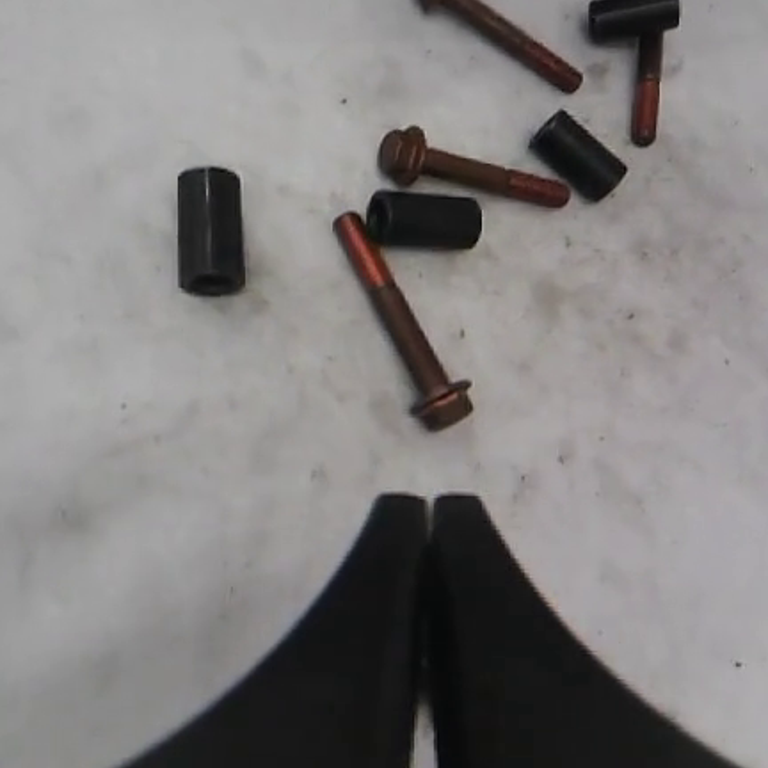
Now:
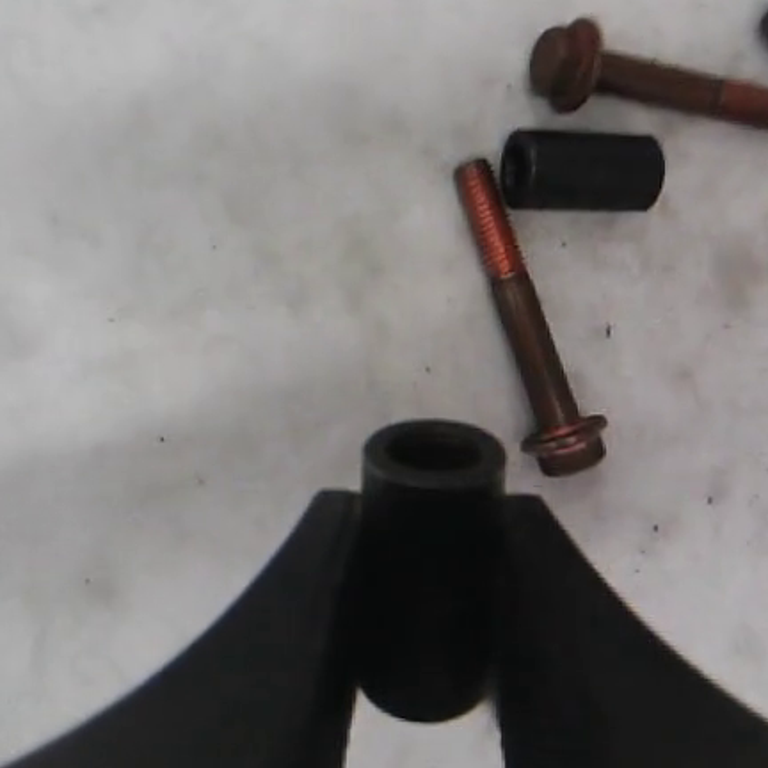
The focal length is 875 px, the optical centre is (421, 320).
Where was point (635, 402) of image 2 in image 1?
[490, 386]
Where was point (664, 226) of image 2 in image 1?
[489, 265]
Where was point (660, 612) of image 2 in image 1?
[539, 549]
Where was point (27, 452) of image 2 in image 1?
[17, 412]
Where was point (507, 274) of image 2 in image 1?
[381, 284]
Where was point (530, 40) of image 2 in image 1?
[375, 146]
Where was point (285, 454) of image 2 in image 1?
[224, 418]
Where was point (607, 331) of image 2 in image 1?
[461, 334]
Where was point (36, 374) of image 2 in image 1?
[25, 354]
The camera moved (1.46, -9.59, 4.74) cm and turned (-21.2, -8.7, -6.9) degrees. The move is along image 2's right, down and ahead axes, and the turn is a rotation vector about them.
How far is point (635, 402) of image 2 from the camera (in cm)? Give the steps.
Same point in image 1: (490, 386)
Lens distortion: small
Without the rotation = (490, 386) rotated by (21.2, 8.7, 6.9) degrees = (645, 69)
Shift in y = 69 − 402 = -333 px
Pixels from centre = 69 − 320 = -251 px
Depth = (focal length × move down − pixels from centre × move ahead) / shift = (875 × (-9.59) − (-251) × 4.74) / (-333) = (-8391.25 − (-1189.74)) / (-333) = -7201.51 / (-333) = 21.6 cm
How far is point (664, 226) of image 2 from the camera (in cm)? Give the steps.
Same point in image 1: (489, 265)
Lens distortion: small
Without the rotation = (489, 265) rotated by (21.2, 8.7, 6.9) degrees = (669, -71)
Shift in y = -71 − 226 = -297 px
Pixels from centre = -71 − 320 = -391 px
Depth = (focal length × move down − pixels from centre × move ahead) / shift = (875 × (-9.59) − (-391) × 4.74) / (-297) = (-8391.25 − (-1853.34)) / (-297) = -6537.91 / (-297) = 22.0 cm
